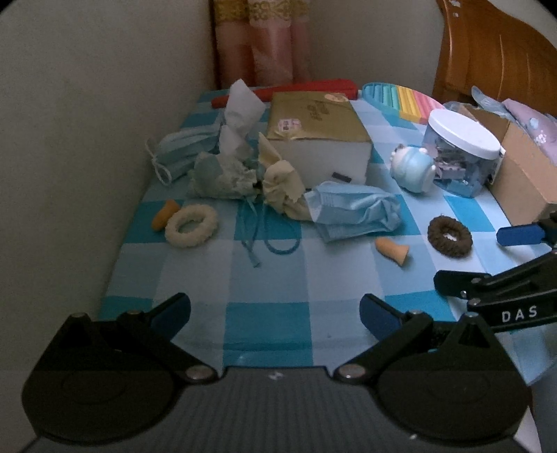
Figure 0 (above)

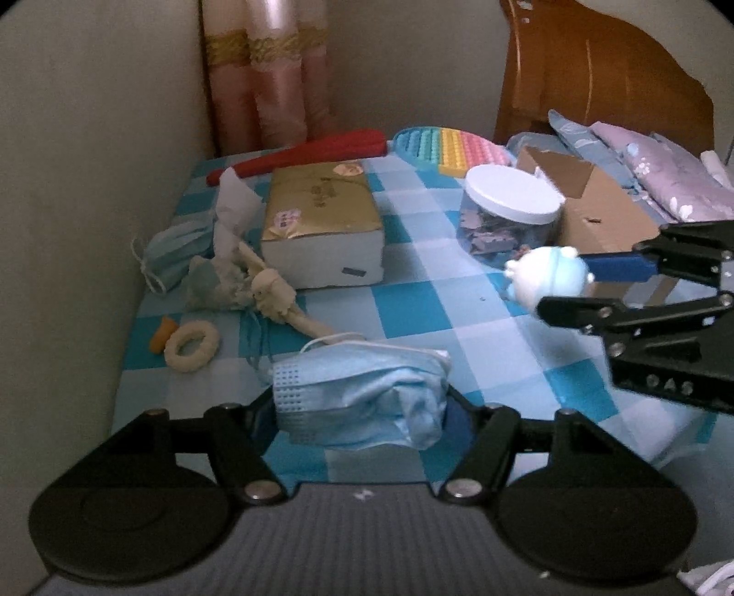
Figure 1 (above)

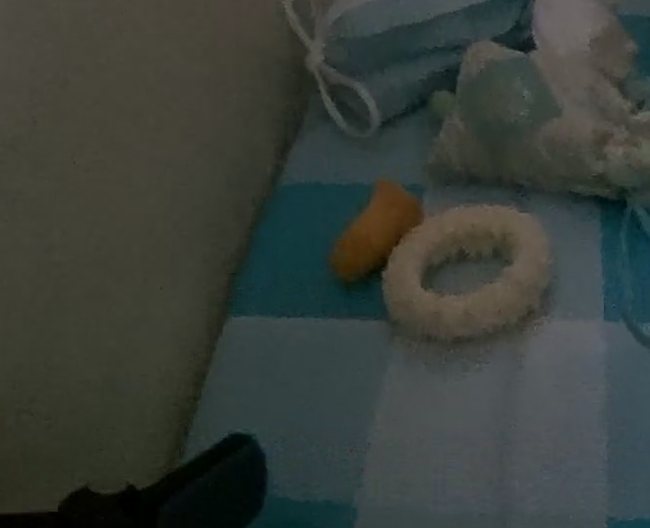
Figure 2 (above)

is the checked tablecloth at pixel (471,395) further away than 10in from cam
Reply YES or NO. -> NO.
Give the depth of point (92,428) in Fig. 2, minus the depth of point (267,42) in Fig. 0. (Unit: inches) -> -11.7
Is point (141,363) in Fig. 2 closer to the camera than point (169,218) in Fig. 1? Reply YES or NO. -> YES.
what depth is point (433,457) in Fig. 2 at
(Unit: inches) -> 6.7
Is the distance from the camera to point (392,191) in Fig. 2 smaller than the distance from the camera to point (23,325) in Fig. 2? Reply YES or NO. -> NO.
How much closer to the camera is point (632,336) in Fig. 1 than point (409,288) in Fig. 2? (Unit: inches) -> 3.3
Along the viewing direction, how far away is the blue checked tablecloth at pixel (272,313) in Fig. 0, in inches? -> 6.6
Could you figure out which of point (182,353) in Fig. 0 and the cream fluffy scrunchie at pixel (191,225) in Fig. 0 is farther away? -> cream fluffy scrunchie at pixel (191,225) in Fig. 0
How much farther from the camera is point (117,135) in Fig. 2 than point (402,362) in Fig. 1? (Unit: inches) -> 1.4
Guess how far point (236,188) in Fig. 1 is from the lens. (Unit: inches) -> 9.9
